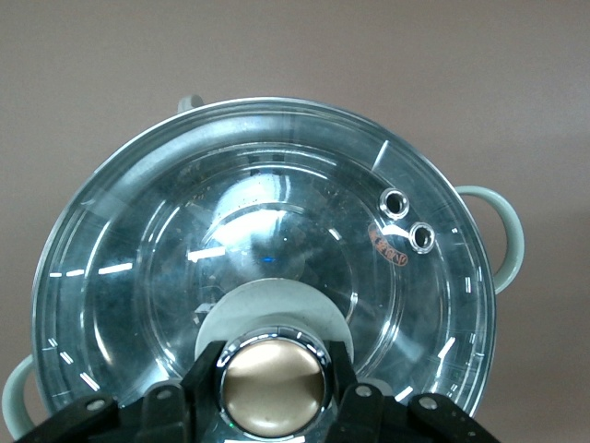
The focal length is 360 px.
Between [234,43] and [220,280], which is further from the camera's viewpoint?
[234,43]

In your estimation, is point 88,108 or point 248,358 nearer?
point 248,358

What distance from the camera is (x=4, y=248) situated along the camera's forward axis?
0.304 m

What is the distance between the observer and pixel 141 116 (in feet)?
0.988

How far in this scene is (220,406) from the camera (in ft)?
0.437

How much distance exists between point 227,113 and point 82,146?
19.0cm

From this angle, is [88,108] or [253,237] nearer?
[253,237]

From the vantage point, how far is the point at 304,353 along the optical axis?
13.3 cm

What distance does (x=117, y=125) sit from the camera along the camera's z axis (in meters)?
0.301

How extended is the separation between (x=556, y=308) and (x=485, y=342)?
0.206 m

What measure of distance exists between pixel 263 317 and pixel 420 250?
0.330ft

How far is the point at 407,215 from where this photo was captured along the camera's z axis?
20.0cm

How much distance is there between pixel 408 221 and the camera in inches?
7.90

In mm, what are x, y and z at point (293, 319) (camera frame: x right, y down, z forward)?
(-2, 41, 155)

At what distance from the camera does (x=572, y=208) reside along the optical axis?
0.332 m

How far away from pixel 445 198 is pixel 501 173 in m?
0.172

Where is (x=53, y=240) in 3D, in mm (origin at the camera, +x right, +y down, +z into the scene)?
(-120, 7, 175)

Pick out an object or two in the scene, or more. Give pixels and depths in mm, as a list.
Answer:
- lid (277, 240): 202 mm
- looped pot handle (513, 238): 207 mm
